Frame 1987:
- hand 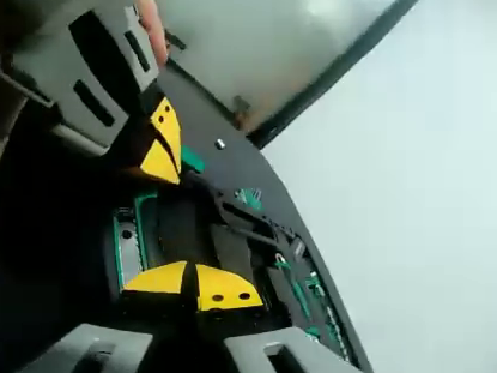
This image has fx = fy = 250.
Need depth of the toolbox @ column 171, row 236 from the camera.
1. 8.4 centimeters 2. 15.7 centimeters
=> 2.
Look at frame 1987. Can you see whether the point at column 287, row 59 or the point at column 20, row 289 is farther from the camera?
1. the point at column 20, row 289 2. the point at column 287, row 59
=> 2.
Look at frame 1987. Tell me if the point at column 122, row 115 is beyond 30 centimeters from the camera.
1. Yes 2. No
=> 2.
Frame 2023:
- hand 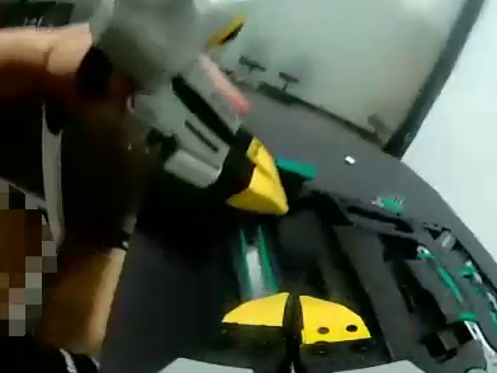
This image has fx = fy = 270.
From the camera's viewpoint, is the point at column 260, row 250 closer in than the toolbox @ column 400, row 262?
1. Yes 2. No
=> 1.
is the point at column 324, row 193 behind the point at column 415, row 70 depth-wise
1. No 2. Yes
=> 1.
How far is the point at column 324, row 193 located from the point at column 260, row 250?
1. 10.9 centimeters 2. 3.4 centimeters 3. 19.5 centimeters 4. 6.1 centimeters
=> 1.
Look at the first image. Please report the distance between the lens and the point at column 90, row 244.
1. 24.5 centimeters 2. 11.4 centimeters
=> 2.
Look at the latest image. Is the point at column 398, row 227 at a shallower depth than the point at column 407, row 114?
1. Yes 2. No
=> 1.
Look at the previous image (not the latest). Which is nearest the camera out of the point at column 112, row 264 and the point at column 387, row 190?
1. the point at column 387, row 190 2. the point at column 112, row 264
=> 2.
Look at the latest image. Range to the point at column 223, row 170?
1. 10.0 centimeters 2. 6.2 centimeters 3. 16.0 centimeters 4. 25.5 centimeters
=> 3.
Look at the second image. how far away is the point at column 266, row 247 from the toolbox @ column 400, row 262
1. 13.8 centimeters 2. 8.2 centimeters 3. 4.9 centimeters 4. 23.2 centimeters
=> 1.
